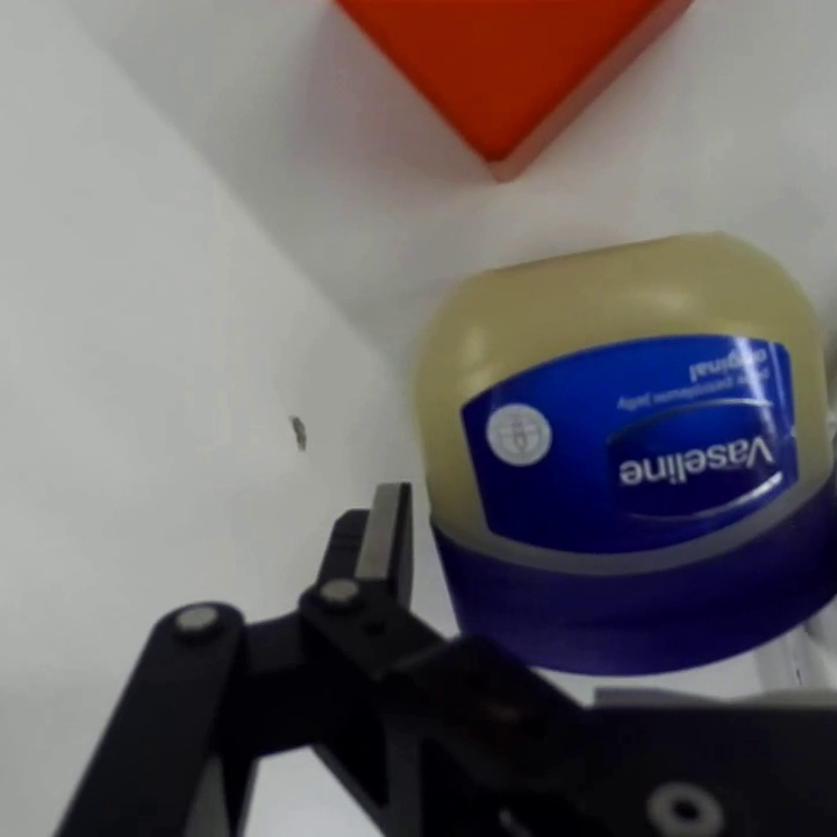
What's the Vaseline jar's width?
Looks like 70 mm.

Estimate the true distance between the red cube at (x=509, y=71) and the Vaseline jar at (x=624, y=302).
My estimate is 39 mm.

